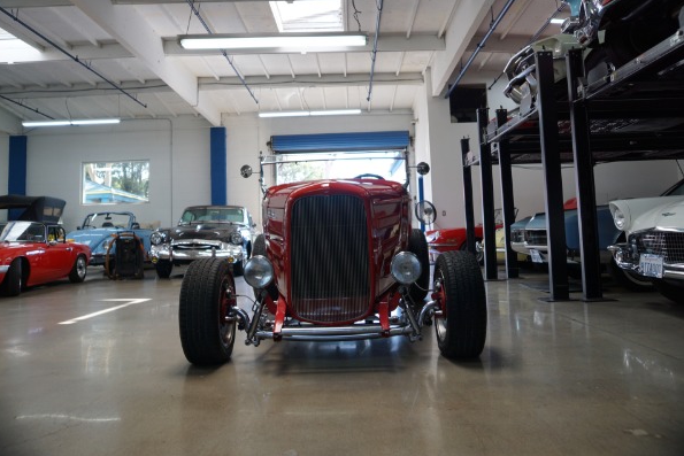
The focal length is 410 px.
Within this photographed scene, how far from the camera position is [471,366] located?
234 cm

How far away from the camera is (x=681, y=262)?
3.11m

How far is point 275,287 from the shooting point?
9.38ft

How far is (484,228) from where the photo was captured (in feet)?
21.6

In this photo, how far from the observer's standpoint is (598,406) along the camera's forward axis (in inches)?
70.5

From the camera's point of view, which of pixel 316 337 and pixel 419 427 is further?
pixel 316 337

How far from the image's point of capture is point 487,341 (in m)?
2.89

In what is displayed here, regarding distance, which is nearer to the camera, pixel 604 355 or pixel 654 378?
pixel 654 378

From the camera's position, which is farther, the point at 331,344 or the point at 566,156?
the point at 566,156

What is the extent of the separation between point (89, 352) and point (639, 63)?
4772 mm

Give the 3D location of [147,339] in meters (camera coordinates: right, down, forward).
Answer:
(-1.54, 0.88, 3.23)

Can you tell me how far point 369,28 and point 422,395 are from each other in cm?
873

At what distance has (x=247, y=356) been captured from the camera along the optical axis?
269 centimetres

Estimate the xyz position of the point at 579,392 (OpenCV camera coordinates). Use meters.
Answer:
(1.14, 0.78, 1.95)

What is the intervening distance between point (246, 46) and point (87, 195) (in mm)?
9715

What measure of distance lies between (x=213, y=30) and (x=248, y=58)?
1410mm

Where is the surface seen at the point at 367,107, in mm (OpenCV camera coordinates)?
(861, -4116, 13917)

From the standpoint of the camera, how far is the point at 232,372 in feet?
7.76

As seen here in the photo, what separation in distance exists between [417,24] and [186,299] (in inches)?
339

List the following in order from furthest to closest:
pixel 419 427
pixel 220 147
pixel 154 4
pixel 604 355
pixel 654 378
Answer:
1. pixel 220 147
2. pixel 154 4
3. pixel 604 355
4. pixel 654 378
5. pixel 419 427

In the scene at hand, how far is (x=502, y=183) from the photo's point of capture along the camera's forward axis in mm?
6479

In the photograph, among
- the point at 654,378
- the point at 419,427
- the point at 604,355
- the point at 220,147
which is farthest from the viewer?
the point at 220,147

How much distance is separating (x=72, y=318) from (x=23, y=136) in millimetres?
13416
